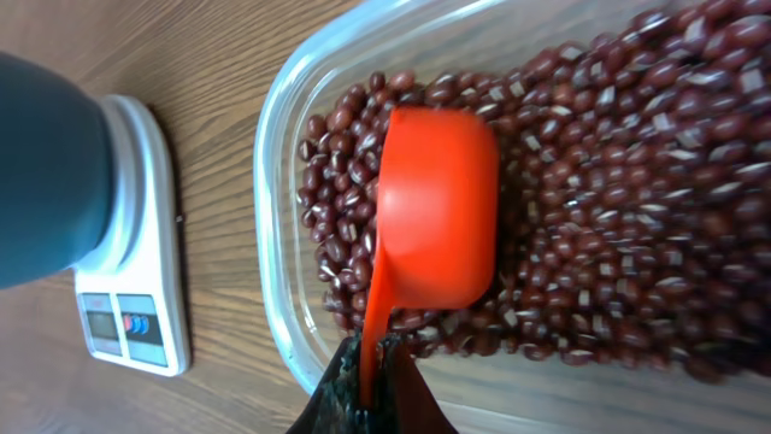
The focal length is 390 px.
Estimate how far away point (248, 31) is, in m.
0.247
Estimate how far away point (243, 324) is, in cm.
25.4
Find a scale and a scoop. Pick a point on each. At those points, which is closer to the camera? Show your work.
Scale: at (127, 273), depth: about 29.7 cm
Scoop: at (437, 185), depth: about 9.5 cm
Depths: 9.5 < 29.7
Closer to the camera: scoop
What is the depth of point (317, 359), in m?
0.120
